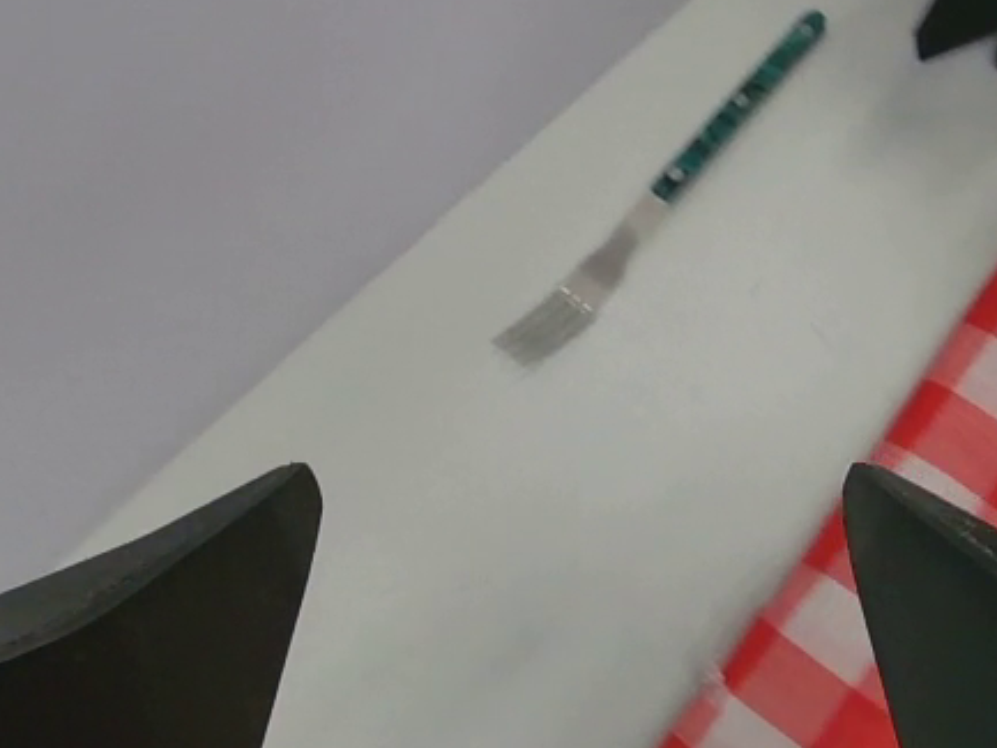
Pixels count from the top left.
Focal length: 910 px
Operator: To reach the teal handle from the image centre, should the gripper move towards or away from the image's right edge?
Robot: towards
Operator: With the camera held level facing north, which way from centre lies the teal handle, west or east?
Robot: east
